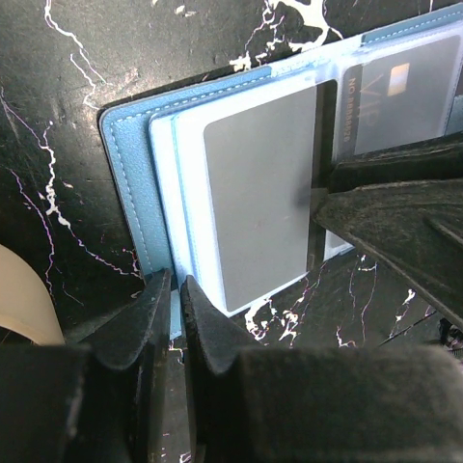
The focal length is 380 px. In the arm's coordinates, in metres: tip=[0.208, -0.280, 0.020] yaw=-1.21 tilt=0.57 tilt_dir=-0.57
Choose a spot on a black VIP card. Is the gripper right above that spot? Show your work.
Black VIP card: at (394, 98)
Going straight down, the gripper lands at: (169, 275)
Error right in the picture ~ 0.095 m
Error up in the picture ~ 0.062 m
Picture right, in the arm's axes = (cos(yaw), sin(yaw)) = (cos(-1.21), sin(-1.21)) = (0.353, -0.936)
Picture up, in the arm's axes = (-sin(yaw), cos(yaw)) = (0.936, 0.353)
Move = error right * picture right + error up * picture up = 0.095 * (0.353, -0.936) + 0.062 * (0.936, 0.353) = (0.092, -0.067) m
Target = tip + move = (0.208, -0.280) + (0.092, -0.067) = (0.300, -0.347) m
Distance to move = sqrt(0.092**2 + (-0.067)**2) = 0.114 m
Lined up (within 0.02 m)? 0.114 >= 0.02, so no
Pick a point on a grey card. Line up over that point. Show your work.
Grey card: at (259, 147)
Going straight down, the gripper lands at: (169, 275)
Error right in the picture ~ 0.030 m
Error up in the picture ~ 0.053 m
Picture right, in the arm's axes = (cos(yaw), sin(yaw)) = (cos(-1.21), sin(-1.21)) = (0.353, -0.936)
Picture up, in the arm's axes = (-sin(yaw), cos(yaw)) = (0.936, 0.353)
Move = error right * picture right + error up * picture up = 0.030 * (0.353, -0.936) + 0.053 * (0.936, 0.353) = (0.060, -0.009) m
Target = tip + move = (0.208, -0.280) + (0.060, -0.009) = (0.268, -0.289) m
Distance to move = sqrt(0.060**2 + (-0.009)**2) = 0.061 m
Lined up to begin with (within 0.02 m)? 0.061 >= 0.02, so no
